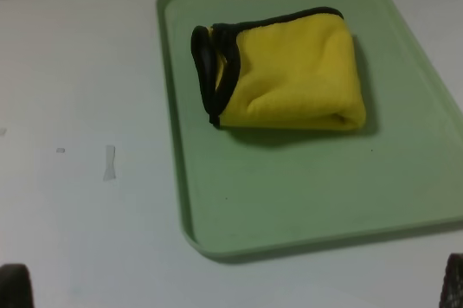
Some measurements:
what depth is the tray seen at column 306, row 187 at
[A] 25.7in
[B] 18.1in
[B]
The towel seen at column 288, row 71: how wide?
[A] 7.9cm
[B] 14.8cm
[B]
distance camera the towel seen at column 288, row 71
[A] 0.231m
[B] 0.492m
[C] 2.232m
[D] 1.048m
[B]
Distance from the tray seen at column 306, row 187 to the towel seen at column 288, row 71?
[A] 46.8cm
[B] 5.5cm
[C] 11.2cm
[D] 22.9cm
[C]
